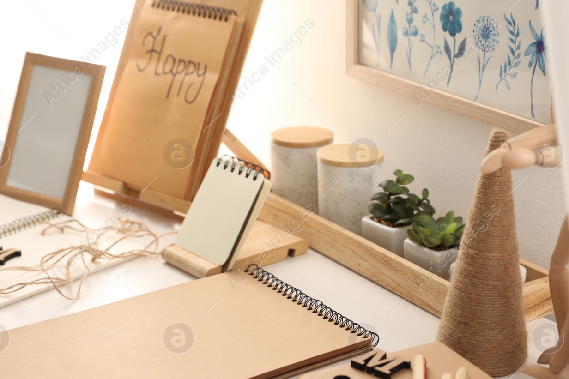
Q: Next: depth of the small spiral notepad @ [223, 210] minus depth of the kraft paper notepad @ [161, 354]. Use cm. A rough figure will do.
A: 15 centimeters
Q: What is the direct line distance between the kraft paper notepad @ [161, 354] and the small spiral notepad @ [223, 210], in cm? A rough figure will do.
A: 19 centimeters
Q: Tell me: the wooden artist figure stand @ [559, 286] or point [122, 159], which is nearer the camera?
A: the wooden artist figure stand @ [559, 286]
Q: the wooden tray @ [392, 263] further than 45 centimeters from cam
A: yes
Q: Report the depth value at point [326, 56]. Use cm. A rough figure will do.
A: 104 centimeters
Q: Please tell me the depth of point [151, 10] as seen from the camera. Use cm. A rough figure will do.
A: 102 centimeters
